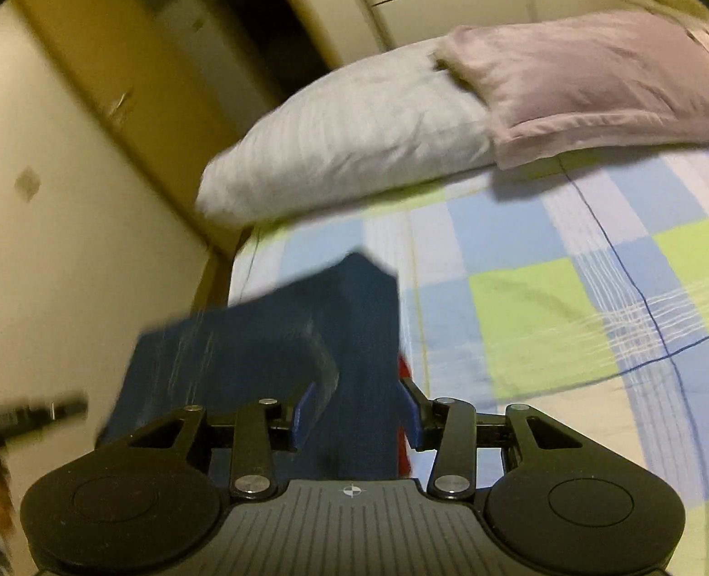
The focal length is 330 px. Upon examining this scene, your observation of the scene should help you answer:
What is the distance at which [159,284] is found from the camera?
1332mm

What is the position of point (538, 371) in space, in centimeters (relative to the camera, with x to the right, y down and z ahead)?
(19.3, 8.5, 31.5)

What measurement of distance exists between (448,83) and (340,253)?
1.335ft

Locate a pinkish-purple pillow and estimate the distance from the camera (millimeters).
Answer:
(580, 81), 359 millimeters

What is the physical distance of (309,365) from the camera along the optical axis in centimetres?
28.2

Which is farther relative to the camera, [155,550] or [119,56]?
[119,56]

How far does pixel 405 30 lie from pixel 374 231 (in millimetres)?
1599

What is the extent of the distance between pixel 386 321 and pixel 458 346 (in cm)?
11.6

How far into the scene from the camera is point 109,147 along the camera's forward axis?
1126mm

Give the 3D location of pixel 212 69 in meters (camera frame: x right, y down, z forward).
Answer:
(-1.208, -1.925, 2.350)

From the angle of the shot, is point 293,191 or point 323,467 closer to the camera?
point 323,467

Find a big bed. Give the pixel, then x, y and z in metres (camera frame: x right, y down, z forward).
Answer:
[558,308], at (0.233, 0.021, 0.343)

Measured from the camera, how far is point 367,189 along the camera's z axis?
55.8 centimetres

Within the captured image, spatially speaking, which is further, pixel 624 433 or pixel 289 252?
pixel 289 252

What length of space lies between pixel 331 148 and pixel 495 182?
0.268 meters

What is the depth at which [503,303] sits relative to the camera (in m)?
0.381

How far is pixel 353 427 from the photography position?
250 millimetres

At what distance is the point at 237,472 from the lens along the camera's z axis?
5.9 cm

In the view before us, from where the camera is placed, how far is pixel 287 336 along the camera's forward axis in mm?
309
